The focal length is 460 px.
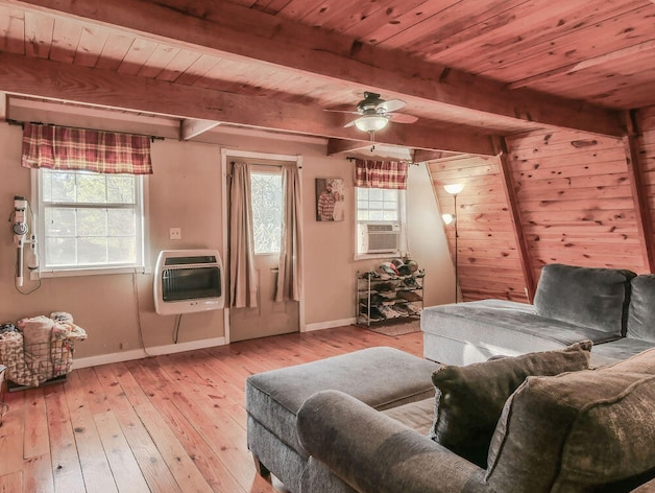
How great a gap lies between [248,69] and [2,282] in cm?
281

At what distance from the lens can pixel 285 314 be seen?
5.52 meters

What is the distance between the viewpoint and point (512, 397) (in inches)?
42.3

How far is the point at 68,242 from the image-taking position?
4210mm

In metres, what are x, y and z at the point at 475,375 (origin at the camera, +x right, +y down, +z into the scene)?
(0.44, 0.38, 1.36)

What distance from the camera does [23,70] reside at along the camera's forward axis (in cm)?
278

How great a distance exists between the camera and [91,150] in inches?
162

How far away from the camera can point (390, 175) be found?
20.0ft

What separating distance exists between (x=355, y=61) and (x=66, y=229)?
3150 mm

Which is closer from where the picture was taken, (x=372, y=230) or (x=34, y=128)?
(x=34, y=128)

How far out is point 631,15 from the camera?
2253 millimetres

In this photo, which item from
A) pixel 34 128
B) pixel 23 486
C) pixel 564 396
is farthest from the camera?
pixel 34 128

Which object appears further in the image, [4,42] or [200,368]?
[200,368]

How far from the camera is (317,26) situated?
7.68 feet

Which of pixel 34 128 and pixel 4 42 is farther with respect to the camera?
pixel 34 128

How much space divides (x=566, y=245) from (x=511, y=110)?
8.09ft

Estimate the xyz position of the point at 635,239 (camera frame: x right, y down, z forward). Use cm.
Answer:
(313, -7, 465)

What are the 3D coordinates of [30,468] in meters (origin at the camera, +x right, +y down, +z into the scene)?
(-1.63, 1.21, 2.53)

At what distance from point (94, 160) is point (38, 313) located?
1.44 m

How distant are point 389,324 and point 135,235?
3260 mm

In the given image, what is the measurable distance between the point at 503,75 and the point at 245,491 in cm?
305

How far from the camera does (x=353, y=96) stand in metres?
3.63

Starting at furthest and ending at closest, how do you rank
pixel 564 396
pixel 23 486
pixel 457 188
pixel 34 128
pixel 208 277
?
pixel 457 188 → pixel 208 277 → pixel 34 128 → pixel 23 486 → pixel 564 396
